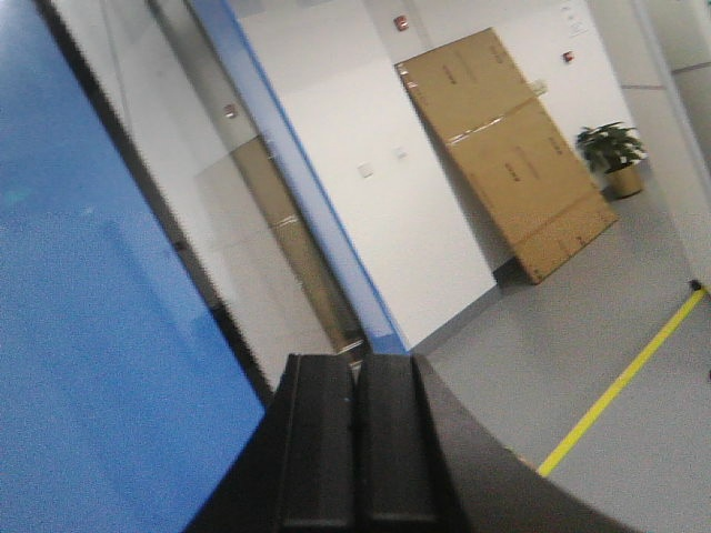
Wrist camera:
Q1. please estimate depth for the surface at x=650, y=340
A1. The surface at x=650, y=340 sits about 105 in away.

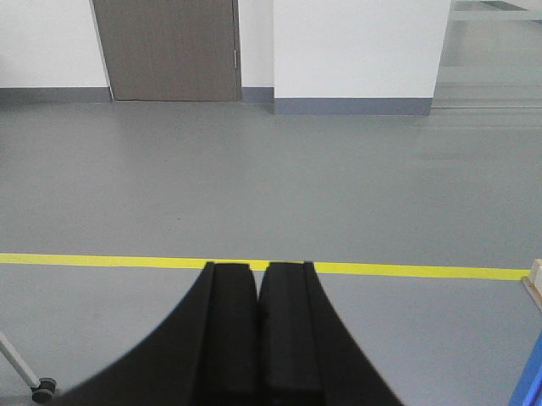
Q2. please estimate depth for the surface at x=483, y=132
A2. The surface at x=483, y=132 sits about 90 in away.

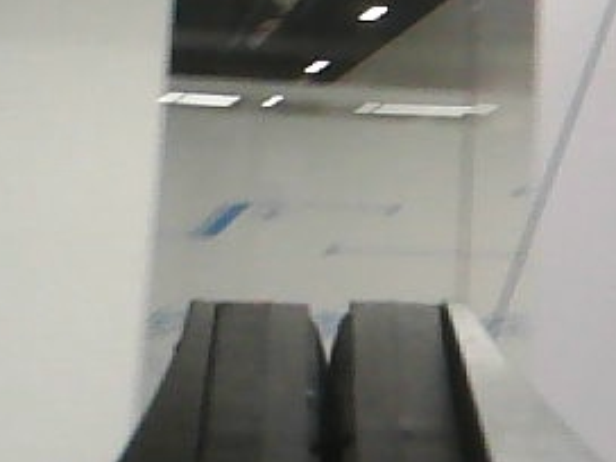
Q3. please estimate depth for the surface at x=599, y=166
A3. The surface at x=599, y=166 sits about 58 in away.

